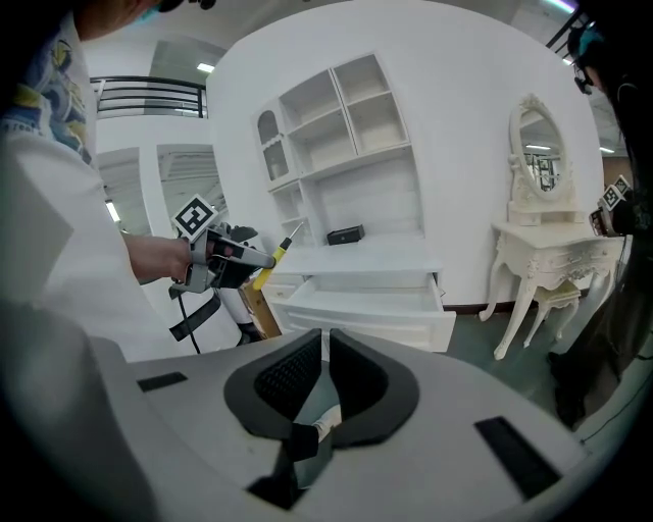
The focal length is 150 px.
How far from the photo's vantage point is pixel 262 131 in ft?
2.96

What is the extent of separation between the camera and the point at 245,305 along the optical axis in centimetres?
109.1

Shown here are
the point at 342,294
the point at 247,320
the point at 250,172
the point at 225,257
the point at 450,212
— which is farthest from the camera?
the point at 250,172

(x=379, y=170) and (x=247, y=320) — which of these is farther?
(x=247, y=320)

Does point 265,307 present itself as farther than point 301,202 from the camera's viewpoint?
No

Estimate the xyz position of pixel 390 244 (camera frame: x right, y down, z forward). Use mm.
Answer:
(345, -80, 834)

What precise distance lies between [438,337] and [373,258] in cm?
43.4

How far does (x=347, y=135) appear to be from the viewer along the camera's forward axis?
0.91m

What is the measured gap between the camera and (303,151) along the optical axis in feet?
3.25

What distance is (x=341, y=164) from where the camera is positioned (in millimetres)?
832

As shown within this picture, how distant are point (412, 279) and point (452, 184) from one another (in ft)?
2.35

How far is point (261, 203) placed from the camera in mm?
1467

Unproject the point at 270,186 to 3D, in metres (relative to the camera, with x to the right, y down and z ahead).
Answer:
(-0.424, -0.532, 1.039)

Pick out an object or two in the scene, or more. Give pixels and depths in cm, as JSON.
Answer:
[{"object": "screwdriver", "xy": [279, 248], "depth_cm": 28.4}, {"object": "drawer", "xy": [368, 304], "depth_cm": 60.7}]

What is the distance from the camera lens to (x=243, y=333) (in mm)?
1185

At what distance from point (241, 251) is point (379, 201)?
3.256 feet

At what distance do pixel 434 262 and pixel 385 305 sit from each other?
0.25m

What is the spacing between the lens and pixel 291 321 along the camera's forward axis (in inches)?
22.32
